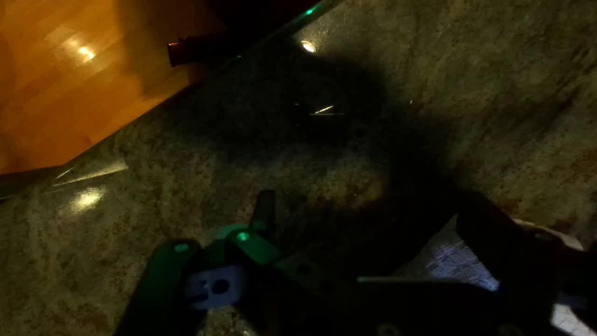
Input: Between the folded grey towel @ x=456, y=258 and the point at x=41, y=101, how much farther out is the latter, in metres?
Output: The additional distance from the camera to the point at x=41, y=101, beyond the folded grey towel @ x=456, y=258, is 0.874 m.
Input: Which is closer: the point at x=272, y=219, the point at x=352, y=175?
Output: Comparing the point at x=272, y=219 and the point at x=352, y=175, the smaller distance from the camera belongs to the point at x=272, y=219.
Input: What's the range from the camera to the point at x=29, y=258, in metres?
Output: The z-distance from the camera to the point at x=29, y=258 is 0.359 m.
Input: Depth comparison between the point at x=170, y=288 and the point at x=93, y=128: which is farther?
Output: Of the point at x=170, y=288 and the point at x=93, y=128, the more remote from the camera is the point at x=93, y=128.
Input: How much distance separates the camera from the point at x=61, y=103, in metres?
Output: From where the picture was taken, the point at x=61, y=103 is about 1.158 m away.
Input: Let me check the distance from the folded grey towel @ x=456, y=258 to the point at x=272, y=219. Answer in metres.
Output: A straight line from the folded grey towel @ x=456, y=258 to the point at x=272, y=219 would be 0.201 m long.
Input: Checking: how far is the point at x=61, y=103 from the point at x=170, y=288, in metres?
Output: In the real scene, the point at x=61, y=103 and the point at x=170, y=288 are separated by 1.344 m, point to point.
